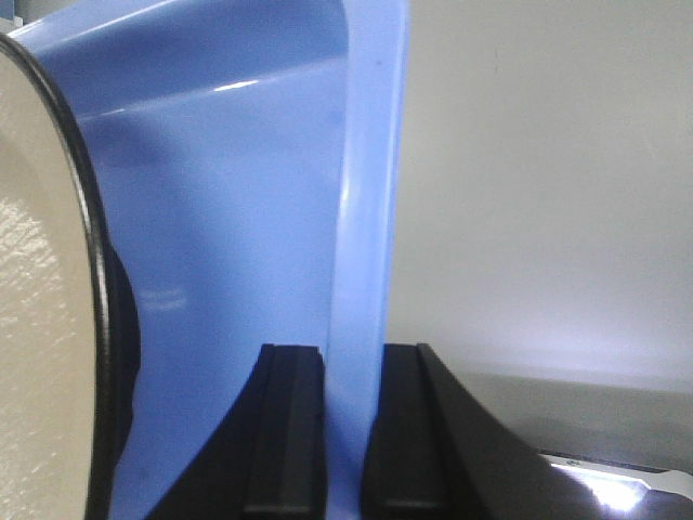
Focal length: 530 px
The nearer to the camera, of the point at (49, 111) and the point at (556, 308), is the point at (49, 111).
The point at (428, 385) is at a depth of 9.7 centimetres.
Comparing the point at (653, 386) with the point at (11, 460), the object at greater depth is the point at (653, 386).
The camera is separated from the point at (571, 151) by 96.3 centimetres.
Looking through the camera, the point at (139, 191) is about 18.3 centimetres away.
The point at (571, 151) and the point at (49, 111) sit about 97.0 centimetres from each other.
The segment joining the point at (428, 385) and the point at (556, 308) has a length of 103.1 centimetres.
